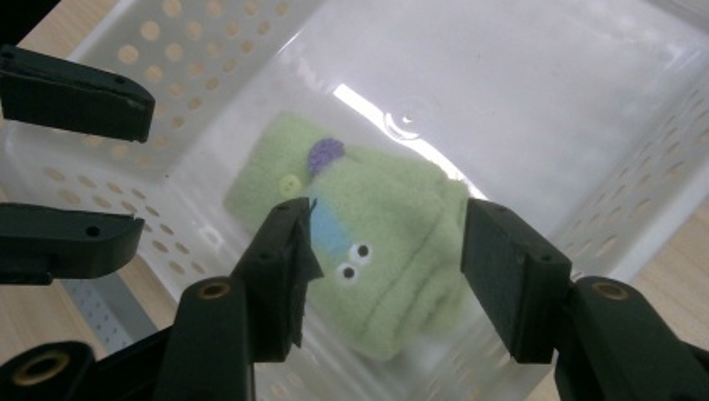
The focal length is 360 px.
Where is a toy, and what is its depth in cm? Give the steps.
Location: (377, 241)
Edge pixels: (313, 305), (407, 157)
Apparent size = sqrt((407 - 313)^2 + (305 - 157)^2) = 175 px
Physical size: about 7.7 cm
Depth = focal length * physical size / apparent size = 360 * 7.7 / 175 = 15.8 cm
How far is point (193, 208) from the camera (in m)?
0.221
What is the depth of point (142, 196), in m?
0.209
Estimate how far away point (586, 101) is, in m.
0.185
